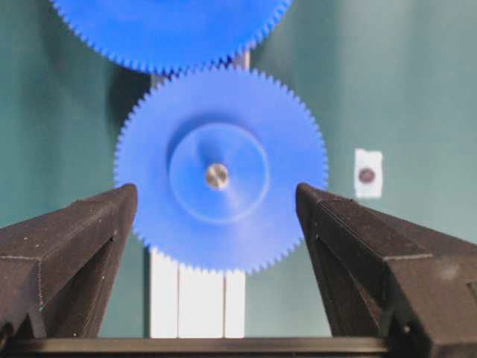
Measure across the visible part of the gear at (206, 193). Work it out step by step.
True span ≈ 11.6 cm
Edges: (176, 260), (262, 74)
Apparent span = √((262 − 176)² + (260 − 74)²) = 205 px
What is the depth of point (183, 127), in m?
0.266
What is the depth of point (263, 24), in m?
0.263
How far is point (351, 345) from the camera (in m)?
0.087
